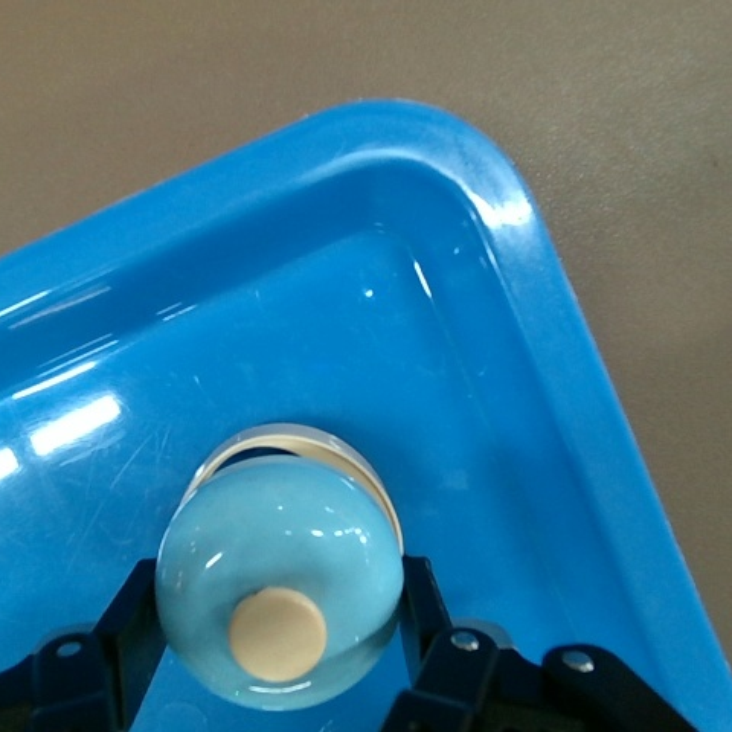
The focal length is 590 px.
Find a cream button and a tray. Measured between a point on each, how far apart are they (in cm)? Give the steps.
Cream button: pixel (278, 629), depth ≈ 11.7 cm
Tray: pixel (353, 278), depth ≈ 16.0 cm
Gap across the image ≈ 7.8 cm
Depth gap = 16.0 - 11.7 = 4.3 cm
Straight-line distance = √(gap across the image² + depth gap²) = √(7.8² + 4.3²) = 8.9 cm
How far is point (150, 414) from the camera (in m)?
0.164
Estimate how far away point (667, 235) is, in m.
0.159
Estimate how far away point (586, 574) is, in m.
0.146
